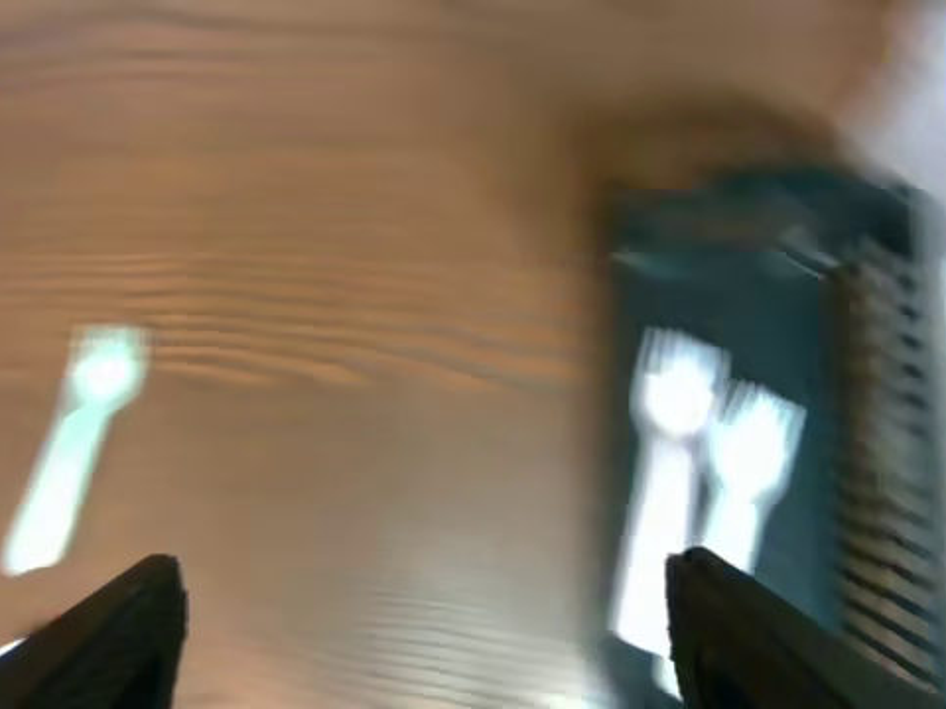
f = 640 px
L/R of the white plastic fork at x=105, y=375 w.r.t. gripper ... left
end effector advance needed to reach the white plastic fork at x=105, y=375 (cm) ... 28
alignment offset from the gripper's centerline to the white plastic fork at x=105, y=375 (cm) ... left: 21, down: 11
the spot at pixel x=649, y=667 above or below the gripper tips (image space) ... below
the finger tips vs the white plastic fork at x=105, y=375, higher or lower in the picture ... lower
